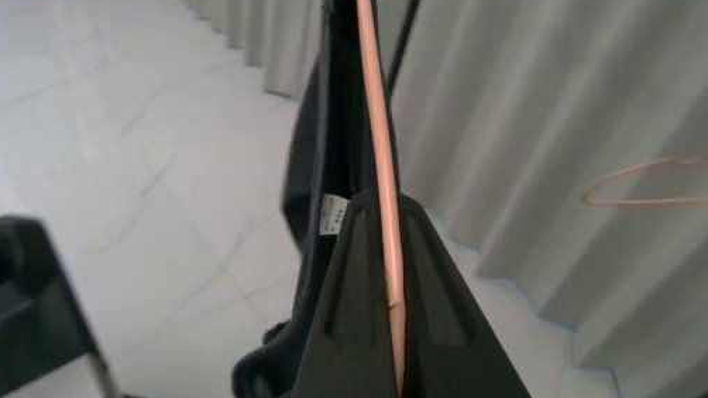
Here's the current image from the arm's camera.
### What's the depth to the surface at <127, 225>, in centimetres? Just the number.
147.1

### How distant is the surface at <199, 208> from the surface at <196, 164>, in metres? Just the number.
0.238

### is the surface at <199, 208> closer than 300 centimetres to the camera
Yes.

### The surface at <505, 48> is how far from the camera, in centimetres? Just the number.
136.9

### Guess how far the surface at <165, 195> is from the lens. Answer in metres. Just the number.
1.597

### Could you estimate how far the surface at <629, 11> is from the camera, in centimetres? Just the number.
107.7

